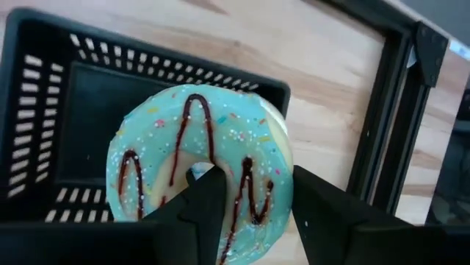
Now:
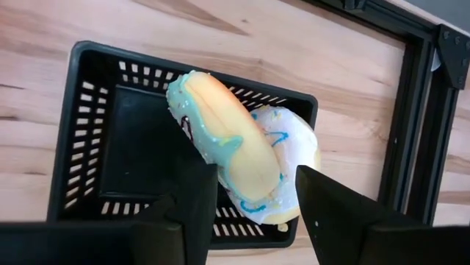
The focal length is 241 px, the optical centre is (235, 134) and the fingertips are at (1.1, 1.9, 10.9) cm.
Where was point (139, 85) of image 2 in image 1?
[101, 63]
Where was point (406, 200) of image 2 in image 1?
[373, 191]
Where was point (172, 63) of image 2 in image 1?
[130, 40]
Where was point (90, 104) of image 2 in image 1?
[38, 81]
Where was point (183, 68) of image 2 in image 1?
[143, 46]
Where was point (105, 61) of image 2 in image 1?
[57, 33]
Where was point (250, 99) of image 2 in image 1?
[221, 83]
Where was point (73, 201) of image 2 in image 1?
[19, 187]
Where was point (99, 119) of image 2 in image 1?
[52, 99]
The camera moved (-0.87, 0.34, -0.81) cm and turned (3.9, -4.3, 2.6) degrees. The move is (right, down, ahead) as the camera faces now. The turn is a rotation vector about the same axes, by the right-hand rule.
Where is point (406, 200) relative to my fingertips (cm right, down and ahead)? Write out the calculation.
In image 1: (373, 191)
Lens distortion: small
Corrected for the turn = (373, 191) rotated by (-3.9, 4.3, -2.6) degrees = (404, 205)
Parallax in y = 205 − 200 = 5 px, too small to triangulate
Depth ≈ 27.8 cm
Right of the camera ≈ 20.0 cm
Down from the camera ≈ 7.8 cm
From the fingertips = (right, down, depth) − fingertips = (20.0, 7.8, 27.8) − (1.1, 1.9, 10.9) = (18.9, 5.9, 16.9) cm
Between the fingers? no
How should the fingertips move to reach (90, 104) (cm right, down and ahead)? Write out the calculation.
In image 1: (38, 81)
Lens distortion: small
Corrected for the turn = (38, 81) rotated by (-3.9, 4.3, -2.6) degrees = (67, 108)
Parallax in x = 67 − 90 = -23 px
Pixels from centre = 67 − 235 = -168 px
Depth = (focal length × move right − pixels from centre × move ahead) / parallax = (241 × (-0.87) − (-168) × (-0.81)) / (-23) = (-209.67 − 136.08) / (-23) = -345.75 / (-23) = 15.0 cm
Right of the camera = (x − centre x) × depth / focal length = (90 − 235) × 15.0 / 241 = -9.0 cm
Down from the camera = (y − centre y) × depth / focal length = (104 − 134) × 15.0 / 241 = -1.9 cm
From the fingertips = (right, down, depth) − fingertips = (-9.0, -1.9, 15.0) − (1.1, 1.9, 10.9) = (-10.1, -3.8, 4.1) cm
Between the fingers? no
